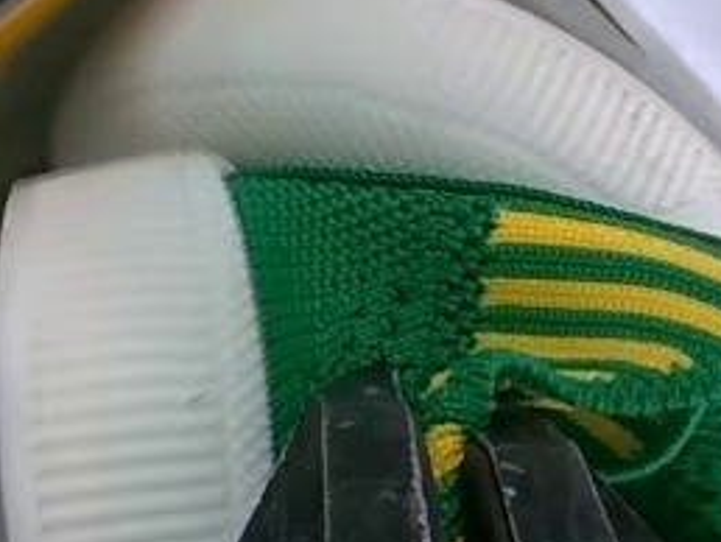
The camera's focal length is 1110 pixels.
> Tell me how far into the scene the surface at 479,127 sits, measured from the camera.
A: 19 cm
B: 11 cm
B
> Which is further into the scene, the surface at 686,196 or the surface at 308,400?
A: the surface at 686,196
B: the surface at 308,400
A
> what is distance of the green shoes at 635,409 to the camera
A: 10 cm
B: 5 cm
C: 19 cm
A
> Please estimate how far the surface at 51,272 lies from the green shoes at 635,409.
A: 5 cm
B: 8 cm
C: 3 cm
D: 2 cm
A
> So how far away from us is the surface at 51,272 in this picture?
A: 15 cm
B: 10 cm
B
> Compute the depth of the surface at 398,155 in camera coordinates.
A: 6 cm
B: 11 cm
B
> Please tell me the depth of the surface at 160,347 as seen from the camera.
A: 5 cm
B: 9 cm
B
